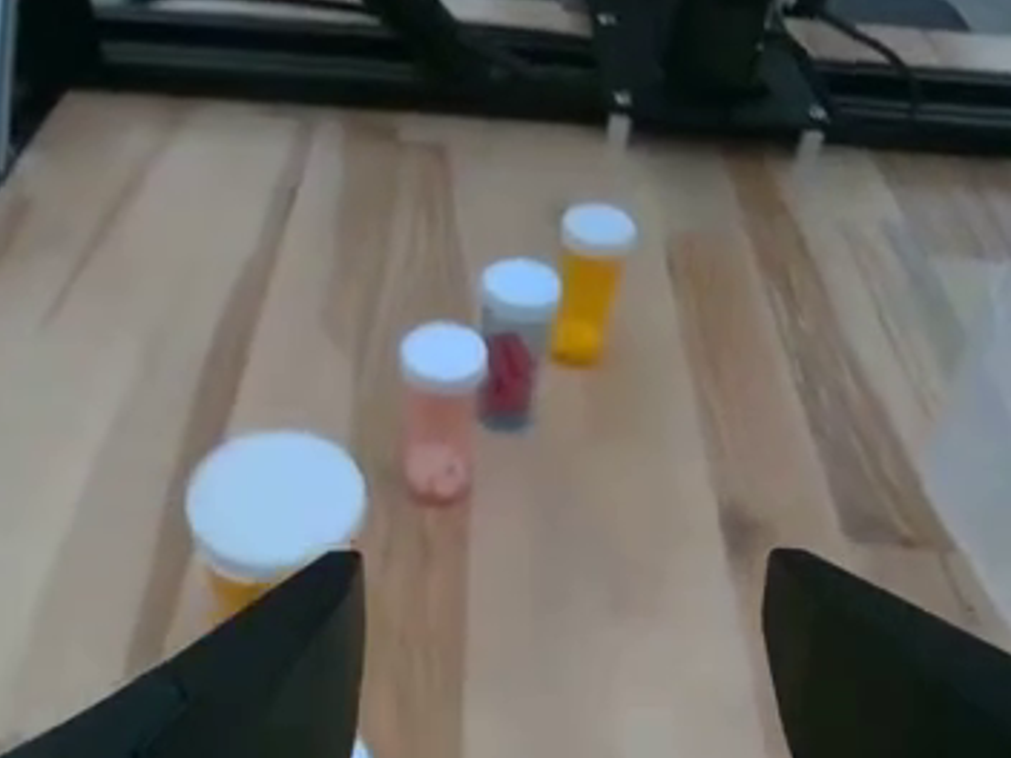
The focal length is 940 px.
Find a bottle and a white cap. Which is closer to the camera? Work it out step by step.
Bottle: pixel (446, 354), depth ≈ 28.6 cm
White cap: pixel (280, 483), depth ≈ 24.0 cm
Depths: 24.0 < 28.6
Closer: white cap
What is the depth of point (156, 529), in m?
0.308
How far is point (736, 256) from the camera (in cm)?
44.2
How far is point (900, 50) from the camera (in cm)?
63.0
